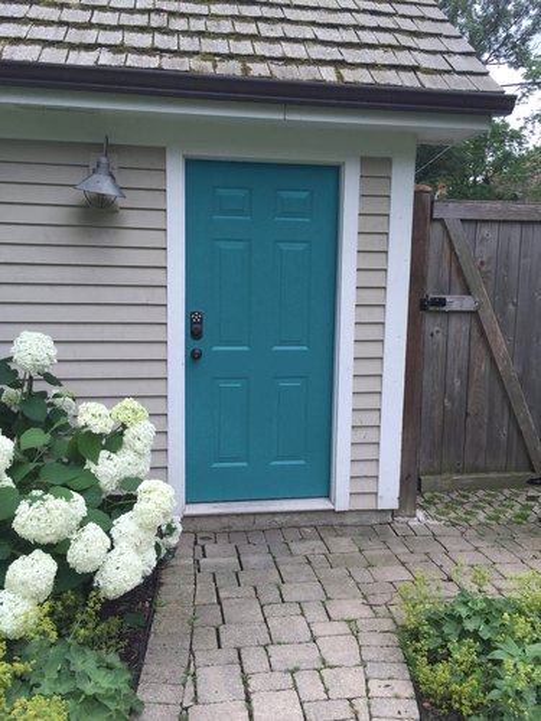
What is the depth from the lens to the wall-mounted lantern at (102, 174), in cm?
315.8
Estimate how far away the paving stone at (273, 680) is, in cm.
233.4
